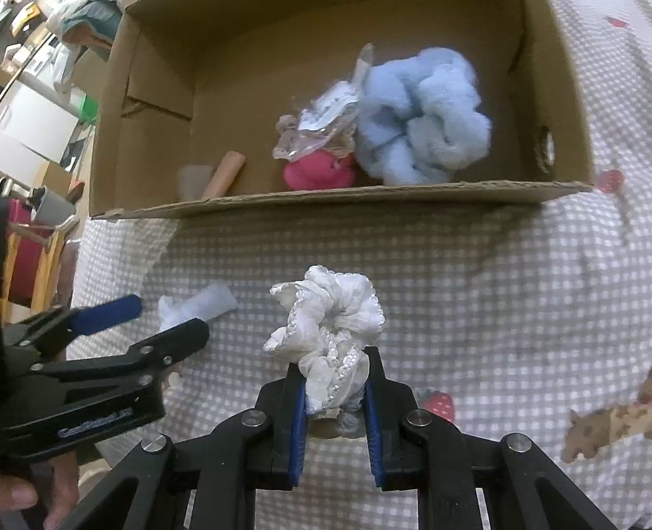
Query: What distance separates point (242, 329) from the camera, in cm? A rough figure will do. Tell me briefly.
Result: The camera sees point (242, 329) at a depth of 20 cm.
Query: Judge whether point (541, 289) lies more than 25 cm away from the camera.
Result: no
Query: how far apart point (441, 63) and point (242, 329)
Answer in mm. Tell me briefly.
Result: The estimated distance from point (242, 329) to point (441, 63) is 197 mm.
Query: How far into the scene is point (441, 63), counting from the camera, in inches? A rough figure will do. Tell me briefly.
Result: Measured from the camera, point (441, 63) is 5 in away.
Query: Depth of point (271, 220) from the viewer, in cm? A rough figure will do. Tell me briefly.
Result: Point (271, 220) is at a depth of 21 cm.
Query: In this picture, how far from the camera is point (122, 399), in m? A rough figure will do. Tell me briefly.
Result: Looking through the camera, point (122, 399) is about 0.11 m away.
